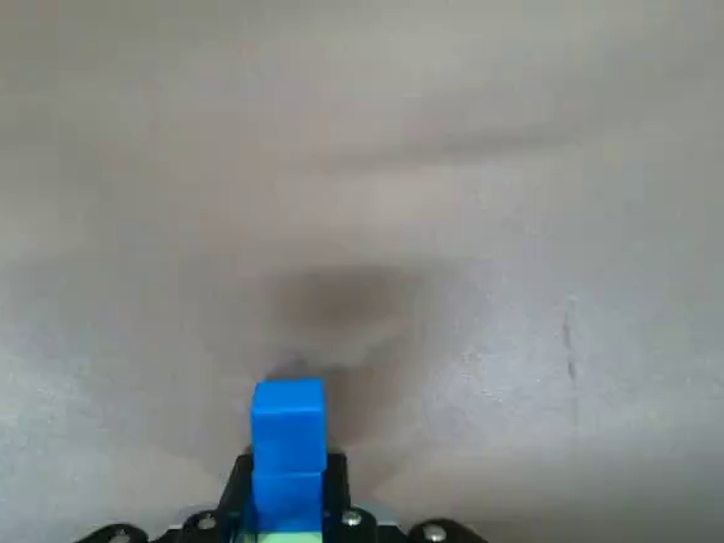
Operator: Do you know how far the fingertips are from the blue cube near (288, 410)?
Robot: around 3.8cm
